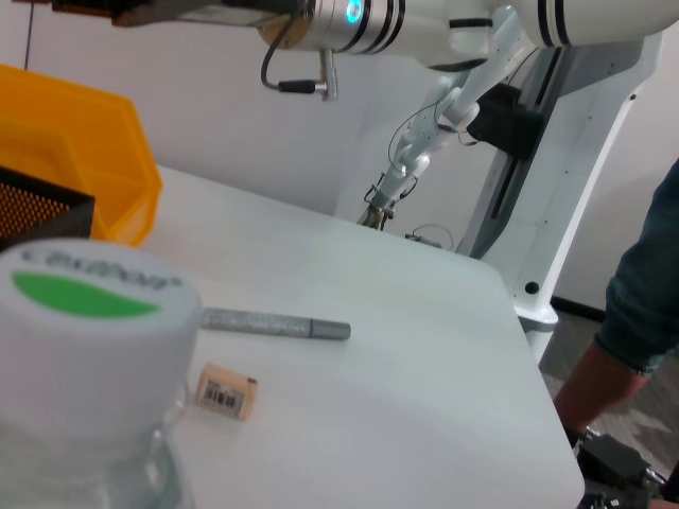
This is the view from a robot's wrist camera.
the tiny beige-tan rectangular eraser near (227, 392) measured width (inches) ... 1.3
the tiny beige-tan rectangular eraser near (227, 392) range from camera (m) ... 0.365
